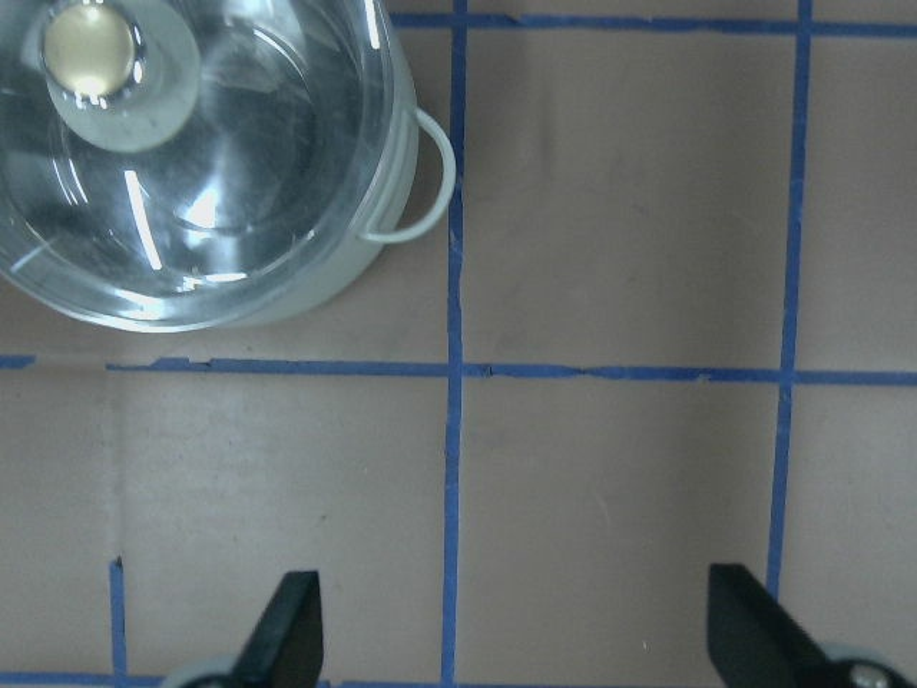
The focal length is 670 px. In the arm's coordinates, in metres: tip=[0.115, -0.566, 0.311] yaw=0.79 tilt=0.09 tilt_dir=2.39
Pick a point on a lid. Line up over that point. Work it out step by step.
Lid: at (122, 92)
Spot straight below the gripper: (481, 413)
Error right in the image ≈ -0.148 m
Error up in the image ≈ 0.162 m
Image right, in the arm's axes = (cos(yaw), sin(yaw)) = (cos(0.79), sin(0.79)) = (0.704, 0.710)
Image up, in the arm's axes = (-sin(yaw), cos(yaw)) = (-0.710, 0.704)
Move = error right × image right + error up × image up = -0.148 × (0.704, 0.710) + 0.162 × (-0.710, 0.704) = (-0.219, 0.009) m
Target = tip + move = (0.115, -0.566) + (-0.219, 0.009) = (-0.104, -0.557) m
Length of the move = √((-0.219)² + 0.009²) = 0.219 m
Lined up before moving (within 0.02 m)? 0.219 ≥ 0.02, so no
